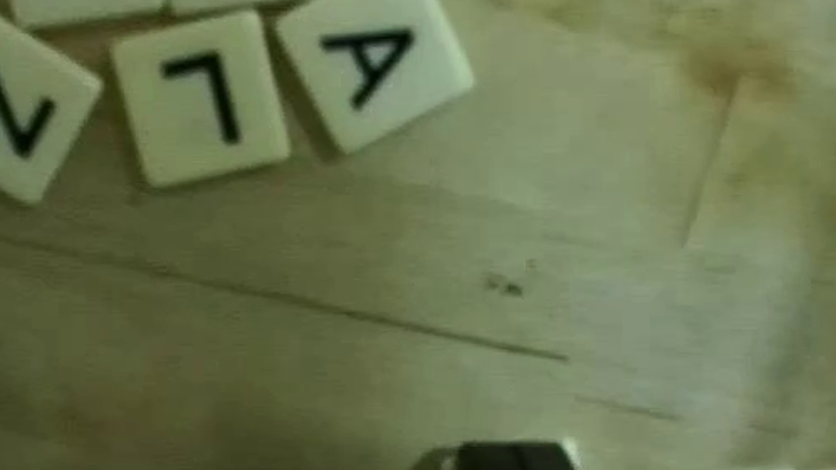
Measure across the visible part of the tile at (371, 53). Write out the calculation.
True size ≈ 1.9 cm
Endpoints: (305, 89), (444, 15)
Apparent size = sqrt((444 - 305)^2 + (89 - 15)^2) = 157 px
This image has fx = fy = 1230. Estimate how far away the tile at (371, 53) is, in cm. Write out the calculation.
Depth = focal length * true size / apparent size = 1230 * 1.9 / 157 = 14.9 cm
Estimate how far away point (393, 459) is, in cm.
17.4
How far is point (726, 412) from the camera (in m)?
0.171
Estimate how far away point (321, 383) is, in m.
0.170
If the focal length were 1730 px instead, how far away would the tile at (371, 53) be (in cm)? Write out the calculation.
Depth = focal length * true size / apparent size = 1730 * 1.9 / 157 = 20.9 cm
